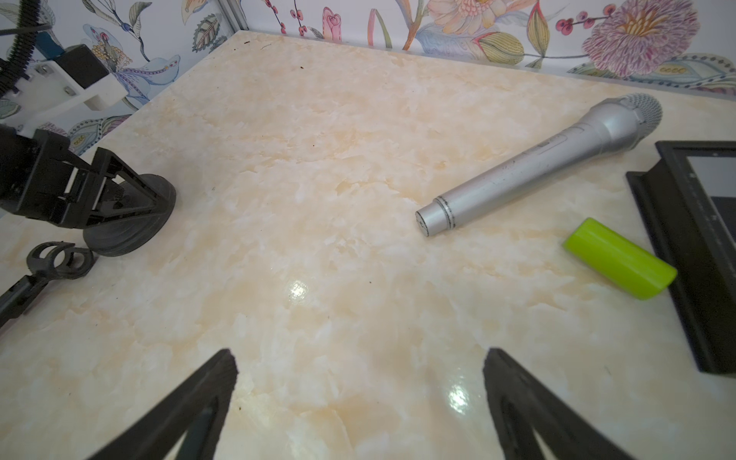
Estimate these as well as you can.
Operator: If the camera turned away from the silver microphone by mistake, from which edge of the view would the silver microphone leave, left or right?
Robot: Right.
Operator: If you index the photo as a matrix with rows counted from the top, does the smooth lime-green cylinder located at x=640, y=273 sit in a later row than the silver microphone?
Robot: Yes.
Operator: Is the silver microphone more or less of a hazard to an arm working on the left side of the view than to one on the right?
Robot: Less.
